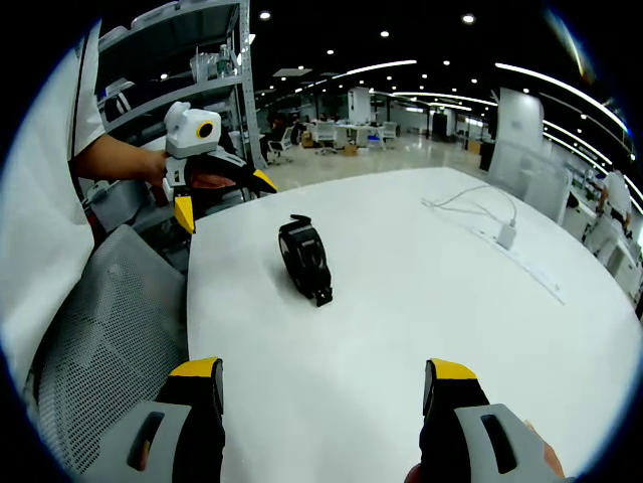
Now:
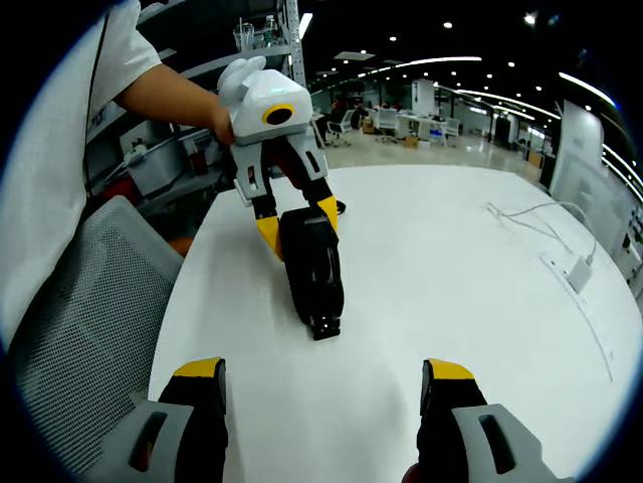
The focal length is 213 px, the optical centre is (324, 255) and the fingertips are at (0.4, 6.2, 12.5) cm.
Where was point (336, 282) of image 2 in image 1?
[324, 266]
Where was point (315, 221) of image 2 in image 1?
[305, 229]
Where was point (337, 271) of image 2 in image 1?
[324, 258]
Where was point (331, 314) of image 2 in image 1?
[327, 286]
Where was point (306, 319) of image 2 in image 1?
[308, 294]
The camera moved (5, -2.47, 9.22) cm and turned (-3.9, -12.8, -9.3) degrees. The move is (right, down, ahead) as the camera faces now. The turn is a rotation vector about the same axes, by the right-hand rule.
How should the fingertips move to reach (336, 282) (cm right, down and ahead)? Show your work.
Same point in image 1: (324, 266)
Lens distortion: small
Corrected for the turn = (324, 266) rotated by (3.9, 12.8, 9.3) degrees = (372, 255)
Disparity in x = 372 - 336 = 36 px
Pixels from centre = 372 - 324 = 48 px
Depth = (focal length * move right - pixels from centre * move ahead) / disparity = (213 * 5 - 48 * 9.22) / 36 = (1065 - 442.56) / 36 = 622.44 / 36 = 17.3 cm
Right of the camera = (x - centre x) * depth / focal length = (336 - 324) * 17.3 / 213 = 1.0 cm
Down from the camera = (y - centre y) * depth / focal length = (282 - 255) * 17.3 / 213 = 2.2 cm
Offset = (right, down, depth) - fingertips = (1.0, 2.2, 17.3) - (0.4, 6.2, 12.5) = (0.6, -4.0, 4.8) cm
Between the fingers? no
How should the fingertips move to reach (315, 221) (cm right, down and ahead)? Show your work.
Same point in image 1: (305, 229)
Lens distortion: small
Corrected for the turn = (305, 229) rotated by (3.9, 12.8, 9.3) degrees = (358, 215)
Disparity in x = 358 - 315 = 43 px
Pixels from centre = 358 - 324 = 34 px
Depth = (focal length * move right - pixels from centre * move ahead) / disparity = (213 * 5 - 34 * 9.22) / 43 = (1065 - 313.48) / 43 = 751.52 / 43 = 17.5 cm
Right of the camera = (x - centre x) * depth / focal length = (315 - 324) * 17.5 / 213 = -0.7 cm
Down from the camera = (y - centre y) * depth / focal length = (221 - 255) * 17.5 / 213 = -2.8 cm
Offset = (right, down, depth) - fingertips = (-0.7, -2.8, 17.5) - (0.4, 6.2, 12.5) = (-1.1, -9.0, 5.0) cm
Between the fingers? no
